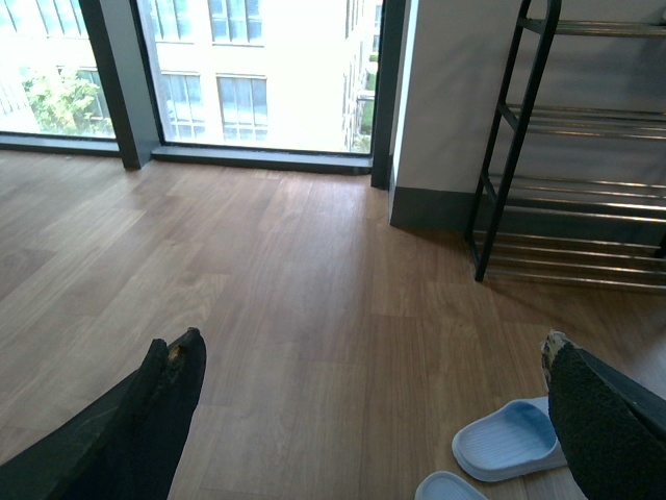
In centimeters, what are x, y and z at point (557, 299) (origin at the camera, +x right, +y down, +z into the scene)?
(49.9, 9.7, 91.6)

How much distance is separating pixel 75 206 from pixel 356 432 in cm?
109.2

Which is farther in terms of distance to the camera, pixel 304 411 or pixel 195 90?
pixel 195 90

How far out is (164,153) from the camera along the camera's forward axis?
5.163ft

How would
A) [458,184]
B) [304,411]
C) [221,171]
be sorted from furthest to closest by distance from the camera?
[221,171] → [458,184] → [304,411]

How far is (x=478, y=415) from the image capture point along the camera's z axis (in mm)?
660

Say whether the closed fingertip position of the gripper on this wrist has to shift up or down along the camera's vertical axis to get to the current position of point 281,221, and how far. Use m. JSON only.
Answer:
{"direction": "up", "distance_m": 0.120}

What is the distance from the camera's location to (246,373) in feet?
2.37

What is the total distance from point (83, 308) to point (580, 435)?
957mm

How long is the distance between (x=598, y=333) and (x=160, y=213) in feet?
3.74

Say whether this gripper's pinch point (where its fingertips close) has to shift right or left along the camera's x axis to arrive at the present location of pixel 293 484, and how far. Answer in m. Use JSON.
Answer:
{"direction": "left", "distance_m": 0.062}

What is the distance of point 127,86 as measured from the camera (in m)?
1.41

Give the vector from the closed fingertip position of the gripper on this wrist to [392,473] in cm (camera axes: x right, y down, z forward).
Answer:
(7.6, 28.4, 47.9)

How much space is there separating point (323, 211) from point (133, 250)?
530 millimetres

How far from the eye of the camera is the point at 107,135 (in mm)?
1707

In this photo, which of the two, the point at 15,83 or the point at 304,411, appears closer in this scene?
the point at 304,411

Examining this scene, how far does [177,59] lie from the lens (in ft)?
5.01

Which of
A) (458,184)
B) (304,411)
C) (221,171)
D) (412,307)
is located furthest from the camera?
(221,171)

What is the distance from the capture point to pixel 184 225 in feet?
3.79

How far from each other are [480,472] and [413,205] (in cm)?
74.2

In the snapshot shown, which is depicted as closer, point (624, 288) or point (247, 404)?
point (247, 404)

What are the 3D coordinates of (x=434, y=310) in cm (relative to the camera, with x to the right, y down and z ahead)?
(21.3, 11.5, 87.1)

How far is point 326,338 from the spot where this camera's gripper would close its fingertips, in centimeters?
70.6

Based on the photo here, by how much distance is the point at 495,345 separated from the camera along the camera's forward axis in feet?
2.59

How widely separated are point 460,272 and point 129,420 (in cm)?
99.0

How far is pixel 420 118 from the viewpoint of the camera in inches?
40.69

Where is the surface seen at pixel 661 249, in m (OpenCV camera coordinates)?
(0.880, -0.017, 1.101)
